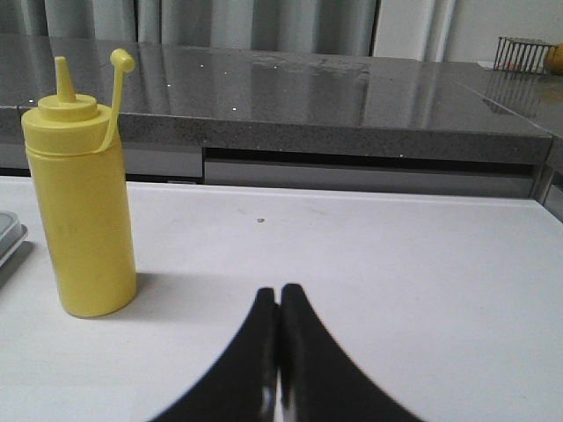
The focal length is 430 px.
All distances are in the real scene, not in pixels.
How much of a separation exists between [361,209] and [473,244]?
0.442 feet

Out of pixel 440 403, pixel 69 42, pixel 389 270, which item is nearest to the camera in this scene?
pixel 440 403

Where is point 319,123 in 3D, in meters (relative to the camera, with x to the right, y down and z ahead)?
(0.053, -0.100, 0.558)

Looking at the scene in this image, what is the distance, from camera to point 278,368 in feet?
0.31

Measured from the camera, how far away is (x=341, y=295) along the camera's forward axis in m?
0.40

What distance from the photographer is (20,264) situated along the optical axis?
41.6cm

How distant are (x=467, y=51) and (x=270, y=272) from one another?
36.61 inches

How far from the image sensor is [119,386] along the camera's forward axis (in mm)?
301

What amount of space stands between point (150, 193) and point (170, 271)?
175 mm

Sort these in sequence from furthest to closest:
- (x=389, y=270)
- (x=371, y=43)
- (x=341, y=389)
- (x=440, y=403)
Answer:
(x=371, y=43) → (x=389, y=270) → (x=440, y=403) → (x=341, y=389)

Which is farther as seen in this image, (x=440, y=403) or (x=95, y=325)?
(x=95, y=325)

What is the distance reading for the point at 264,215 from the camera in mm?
528

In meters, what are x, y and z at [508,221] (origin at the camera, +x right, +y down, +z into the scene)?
(0.286, 0.026, 0.545)

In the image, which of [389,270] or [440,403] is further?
[389,270]

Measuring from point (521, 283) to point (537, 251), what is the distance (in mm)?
77

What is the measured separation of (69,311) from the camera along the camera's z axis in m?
0.35

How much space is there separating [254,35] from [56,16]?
0.48 metres

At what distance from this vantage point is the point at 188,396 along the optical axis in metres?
0.07

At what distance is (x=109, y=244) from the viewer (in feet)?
1.10

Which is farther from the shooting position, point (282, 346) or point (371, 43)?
point (371, 43)

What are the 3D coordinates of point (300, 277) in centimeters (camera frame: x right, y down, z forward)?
(2.1, 7.4, 42.1)

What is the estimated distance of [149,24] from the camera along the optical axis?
106.8 cm

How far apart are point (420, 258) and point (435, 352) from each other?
135 millimetres
